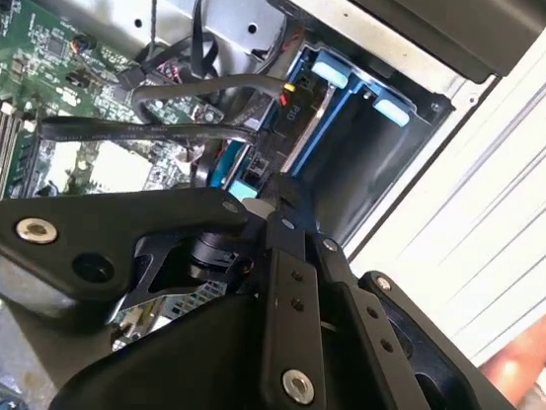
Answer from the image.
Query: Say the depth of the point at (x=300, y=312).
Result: 3.2 in
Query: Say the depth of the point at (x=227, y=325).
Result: 3.1 in
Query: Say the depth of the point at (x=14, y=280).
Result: 2.5 in
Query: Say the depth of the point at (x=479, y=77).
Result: 6.1 in
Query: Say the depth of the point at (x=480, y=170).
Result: 13.5 in
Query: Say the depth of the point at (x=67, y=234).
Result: 2.9 in
